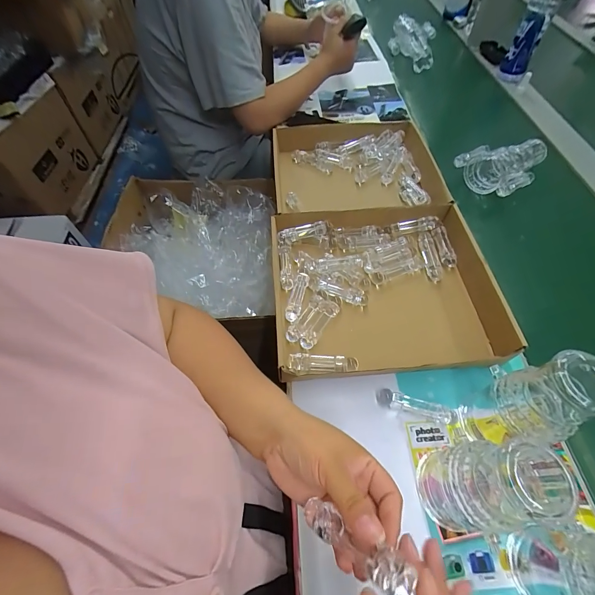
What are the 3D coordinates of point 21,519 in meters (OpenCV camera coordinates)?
(-0.134, 0.107, 0.153)

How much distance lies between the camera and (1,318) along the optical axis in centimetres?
17.2

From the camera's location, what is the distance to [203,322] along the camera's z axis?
0.372 m

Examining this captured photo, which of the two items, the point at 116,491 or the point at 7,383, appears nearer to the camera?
the point at 7,383

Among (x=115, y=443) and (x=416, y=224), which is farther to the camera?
(x=416, y=224)

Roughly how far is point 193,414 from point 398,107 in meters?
0.881

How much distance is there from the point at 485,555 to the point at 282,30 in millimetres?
1495

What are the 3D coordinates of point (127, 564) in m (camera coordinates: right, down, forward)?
(-0.097, 0.153, 0.182)

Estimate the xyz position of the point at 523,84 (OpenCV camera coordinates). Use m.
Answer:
(0.618, -0.582, 0.866)

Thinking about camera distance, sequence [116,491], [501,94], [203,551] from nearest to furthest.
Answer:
[116,491], [203,551], [501,94]

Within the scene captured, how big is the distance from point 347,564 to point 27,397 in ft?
0.735

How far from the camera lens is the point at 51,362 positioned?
187 millimetres

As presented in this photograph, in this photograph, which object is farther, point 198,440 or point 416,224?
point 416,224

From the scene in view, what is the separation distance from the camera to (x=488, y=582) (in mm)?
322

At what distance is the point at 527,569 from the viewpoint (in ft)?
1.077

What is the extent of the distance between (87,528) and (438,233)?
0.580 meters

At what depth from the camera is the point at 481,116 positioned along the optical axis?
3.198 feet

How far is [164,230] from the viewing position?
73.9cm

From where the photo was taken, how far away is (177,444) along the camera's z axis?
0.769 ft

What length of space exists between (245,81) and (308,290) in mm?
568

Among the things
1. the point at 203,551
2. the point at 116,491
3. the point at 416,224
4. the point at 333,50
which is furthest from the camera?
the point at 333,50

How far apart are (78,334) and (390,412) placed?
360 mm

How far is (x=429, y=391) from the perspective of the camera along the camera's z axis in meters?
0.434
